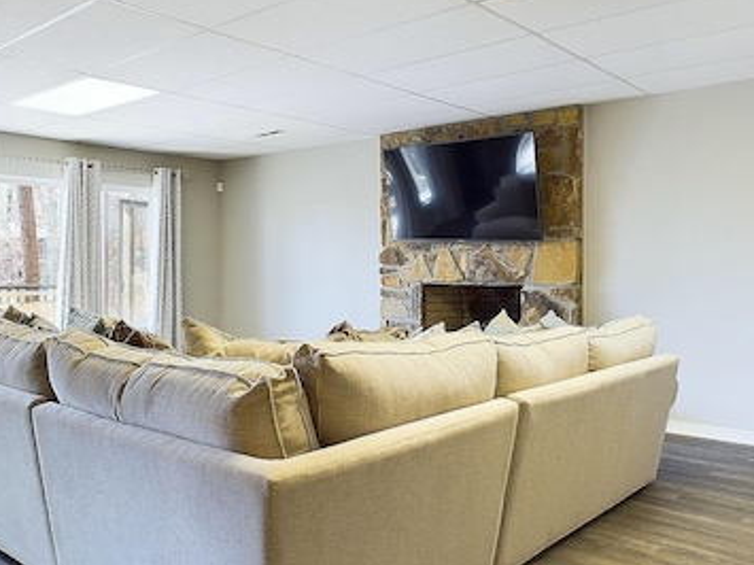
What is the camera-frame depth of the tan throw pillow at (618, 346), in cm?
333.6
